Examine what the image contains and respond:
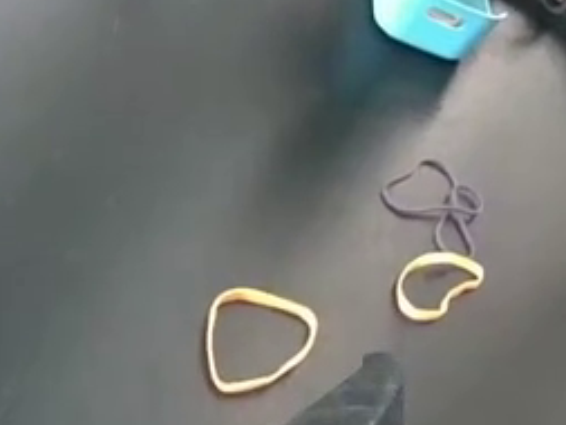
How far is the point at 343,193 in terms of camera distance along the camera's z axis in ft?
1.513

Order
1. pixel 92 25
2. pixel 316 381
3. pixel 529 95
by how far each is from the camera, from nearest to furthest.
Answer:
pixel 316 381 → pixel 92 25 → pixel 529 95

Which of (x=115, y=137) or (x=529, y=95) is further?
(x=529, y=95)

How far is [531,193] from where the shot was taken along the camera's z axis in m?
0.526

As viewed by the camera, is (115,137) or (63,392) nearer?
(63,392)

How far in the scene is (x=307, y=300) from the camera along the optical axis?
0.404 m

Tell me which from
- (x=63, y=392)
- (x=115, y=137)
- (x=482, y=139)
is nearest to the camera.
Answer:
(x=63, y=392)

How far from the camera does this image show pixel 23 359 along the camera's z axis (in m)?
0.340

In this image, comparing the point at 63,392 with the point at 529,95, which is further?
the point at 529,95

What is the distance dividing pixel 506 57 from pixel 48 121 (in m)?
0.389

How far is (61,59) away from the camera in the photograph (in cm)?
45.2

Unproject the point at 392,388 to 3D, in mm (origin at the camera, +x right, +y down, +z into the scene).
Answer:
(14, 22, 91)

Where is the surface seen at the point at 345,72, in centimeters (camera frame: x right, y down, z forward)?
(4.7, -10.1, 53.4)

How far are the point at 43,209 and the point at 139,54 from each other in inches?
5.14

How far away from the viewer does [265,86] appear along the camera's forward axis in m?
0.497

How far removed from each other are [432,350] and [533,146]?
0.765ft

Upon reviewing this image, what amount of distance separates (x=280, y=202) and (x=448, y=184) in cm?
13.1

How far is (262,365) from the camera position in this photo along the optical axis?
1.220 ft

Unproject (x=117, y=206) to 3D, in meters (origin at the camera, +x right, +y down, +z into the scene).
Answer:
(-0.081, -0.002, 0.403)

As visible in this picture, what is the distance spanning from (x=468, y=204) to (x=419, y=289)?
9.4cm

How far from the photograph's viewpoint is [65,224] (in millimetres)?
387

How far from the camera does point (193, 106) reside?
1.520 feet

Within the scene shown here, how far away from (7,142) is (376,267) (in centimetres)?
20.4
